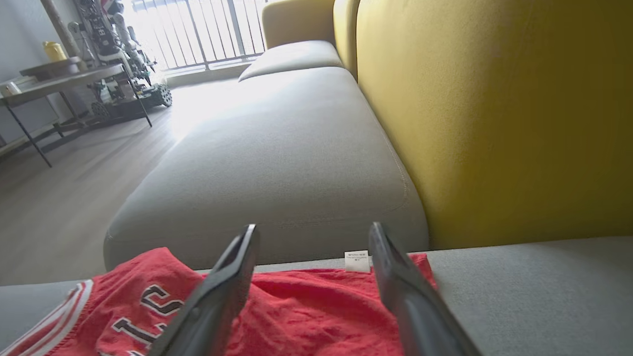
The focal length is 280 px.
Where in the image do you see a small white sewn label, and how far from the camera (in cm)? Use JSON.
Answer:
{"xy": [358, 261], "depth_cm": 33.3}

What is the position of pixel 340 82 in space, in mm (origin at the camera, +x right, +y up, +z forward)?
(88, 346, 1021)

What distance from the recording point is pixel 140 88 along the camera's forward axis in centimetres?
239.8

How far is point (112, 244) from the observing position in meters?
0.457

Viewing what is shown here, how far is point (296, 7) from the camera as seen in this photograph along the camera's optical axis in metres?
2.082

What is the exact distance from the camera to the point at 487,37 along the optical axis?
0.292 metres

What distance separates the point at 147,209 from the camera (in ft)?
1.585

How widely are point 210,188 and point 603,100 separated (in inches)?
20.93

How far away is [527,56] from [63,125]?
10.173 feet

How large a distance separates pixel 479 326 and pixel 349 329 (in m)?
0.107

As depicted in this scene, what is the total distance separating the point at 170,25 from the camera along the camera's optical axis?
2.981 meters

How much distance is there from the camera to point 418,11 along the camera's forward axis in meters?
0.468

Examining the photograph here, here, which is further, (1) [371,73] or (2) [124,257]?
(1) [371,73]

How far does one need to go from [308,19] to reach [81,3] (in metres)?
1.736

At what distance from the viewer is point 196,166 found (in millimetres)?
582

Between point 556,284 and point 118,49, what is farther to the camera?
point 118,49

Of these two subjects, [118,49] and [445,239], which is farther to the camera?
[118,49]

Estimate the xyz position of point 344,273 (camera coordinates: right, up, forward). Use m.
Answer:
(0.031, -0.105, 0.302)
